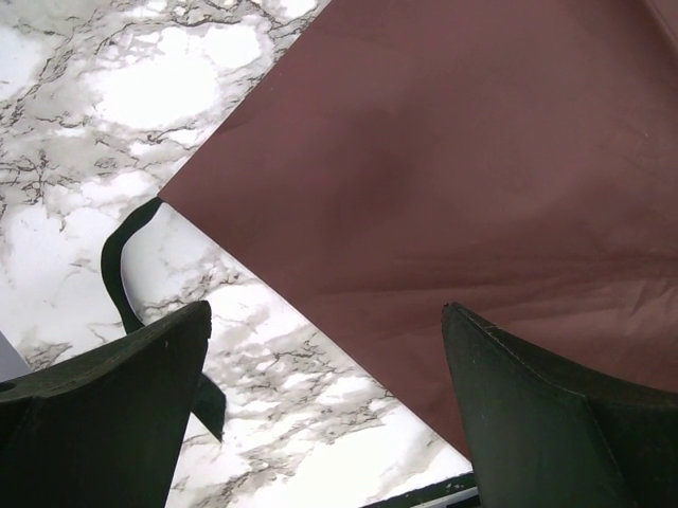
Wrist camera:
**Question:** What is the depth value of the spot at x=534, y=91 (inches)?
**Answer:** 9.5 inches

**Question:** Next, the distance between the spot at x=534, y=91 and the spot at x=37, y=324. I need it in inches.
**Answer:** 14.5 inches

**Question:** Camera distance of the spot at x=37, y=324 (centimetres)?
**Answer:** 29.7 centimetres

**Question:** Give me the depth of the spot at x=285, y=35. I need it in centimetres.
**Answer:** 23.7 centimetres

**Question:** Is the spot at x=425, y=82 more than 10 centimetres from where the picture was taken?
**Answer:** yes

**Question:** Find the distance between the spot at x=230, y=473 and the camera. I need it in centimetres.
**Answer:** 33.6 centimetres

